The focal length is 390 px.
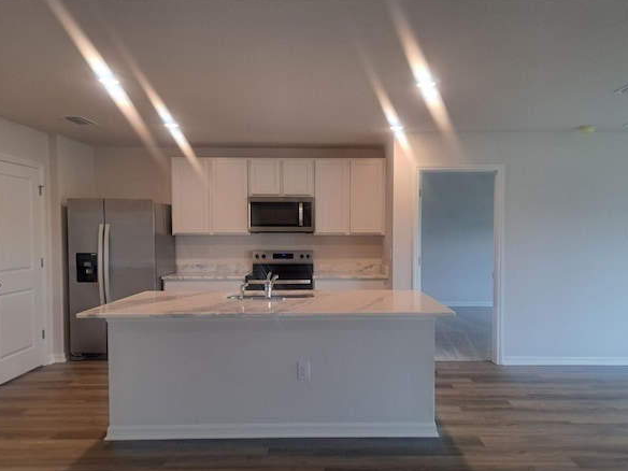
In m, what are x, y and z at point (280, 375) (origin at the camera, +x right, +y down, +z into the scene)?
(-0.22, 0.92, 2.56)

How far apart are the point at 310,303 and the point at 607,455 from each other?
202 centimetres

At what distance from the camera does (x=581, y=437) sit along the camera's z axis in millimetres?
2524

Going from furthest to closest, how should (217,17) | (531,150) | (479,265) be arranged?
(479,265), (531,150), (217,17)

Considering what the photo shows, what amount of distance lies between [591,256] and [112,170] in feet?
17.7

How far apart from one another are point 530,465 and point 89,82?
360 centimetres

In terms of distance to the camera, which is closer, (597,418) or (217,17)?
(217,17)

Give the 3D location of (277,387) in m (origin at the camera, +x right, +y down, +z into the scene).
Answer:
(-0.23, 1.00, 2.56)

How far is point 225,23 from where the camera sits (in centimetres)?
181

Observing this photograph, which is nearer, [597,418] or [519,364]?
[597,418]

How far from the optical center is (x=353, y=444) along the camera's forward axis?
2.44 meters

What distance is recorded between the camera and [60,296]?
162 inches

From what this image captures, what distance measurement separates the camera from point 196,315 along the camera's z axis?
230 centimetres

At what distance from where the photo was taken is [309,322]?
2.55 metres

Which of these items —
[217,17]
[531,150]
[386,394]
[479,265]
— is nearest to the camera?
[217,17]

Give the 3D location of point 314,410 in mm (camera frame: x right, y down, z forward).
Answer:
(4, 1145, 2555)

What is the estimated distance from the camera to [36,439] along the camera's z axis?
257 centimetres

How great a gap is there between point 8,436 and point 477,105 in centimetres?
407

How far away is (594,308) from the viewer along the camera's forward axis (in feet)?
12.7

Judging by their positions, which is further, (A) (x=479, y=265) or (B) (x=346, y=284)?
(A) (x=479, y=265)

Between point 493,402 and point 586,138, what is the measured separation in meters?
2.75

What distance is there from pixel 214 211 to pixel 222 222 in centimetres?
15

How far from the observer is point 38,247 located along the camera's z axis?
3.92m
